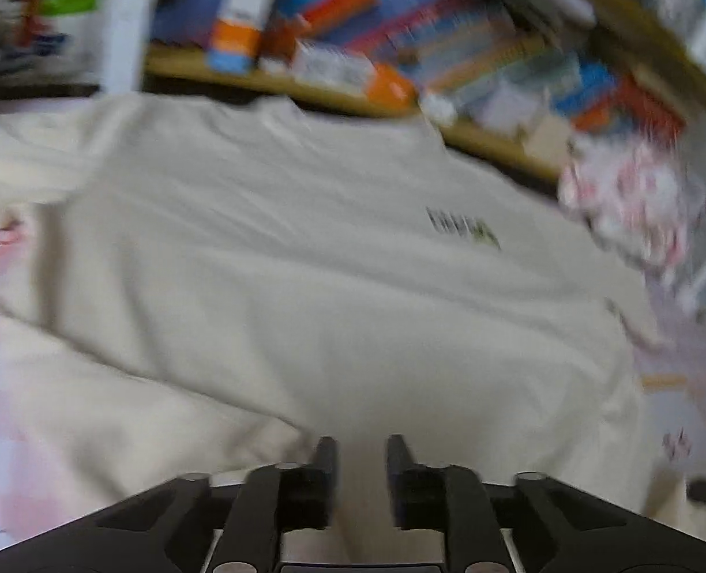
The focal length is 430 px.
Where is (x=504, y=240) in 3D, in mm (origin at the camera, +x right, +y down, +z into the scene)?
(146, -47, 394)

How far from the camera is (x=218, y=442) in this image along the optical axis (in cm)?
16.4

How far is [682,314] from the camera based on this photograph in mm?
494

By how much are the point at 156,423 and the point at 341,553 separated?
93 mm

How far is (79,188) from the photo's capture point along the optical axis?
0.244m

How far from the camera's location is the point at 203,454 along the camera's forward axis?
0.518ft

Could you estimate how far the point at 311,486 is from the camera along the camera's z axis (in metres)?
0.091

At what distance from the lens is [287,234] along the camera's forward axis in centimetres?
28.3

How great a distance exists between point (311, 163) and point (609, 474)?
1.116 ft

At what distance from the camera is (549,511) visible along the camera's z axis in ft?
0.228

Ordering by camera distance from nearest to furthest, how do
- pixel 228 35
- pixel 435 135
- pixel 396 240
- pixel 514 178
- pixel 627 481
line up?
pixel 627 481
pixel 396 240
pixel 228 35
pixel 435 135
pixel 514 178

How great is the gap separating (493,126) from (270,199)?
14.91 inches

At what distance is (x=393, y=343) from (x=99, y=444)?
164 millimetres

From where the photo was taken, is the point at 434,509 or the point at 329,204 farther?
the point at 329,204

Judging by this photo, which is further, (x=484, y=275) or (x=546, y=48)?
(x=546, y=48)

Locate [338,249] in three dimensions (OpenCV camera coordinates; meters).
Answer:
(-0.010, -0.025, 0.289)

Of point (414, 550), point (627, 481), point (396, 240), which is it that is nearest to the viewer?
point (414, 550)

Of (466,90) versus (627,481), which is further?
(466,90)

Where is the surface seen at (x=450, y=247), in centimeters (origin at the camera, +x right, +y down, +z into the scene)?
(8.0, -3.3, 34.5)

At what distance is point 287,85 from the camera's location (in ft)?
1.395

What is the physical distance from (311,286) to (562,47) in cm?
53.6

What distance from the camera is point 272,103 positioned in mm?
402

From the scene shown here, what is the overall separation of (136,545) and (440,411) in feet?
0.597
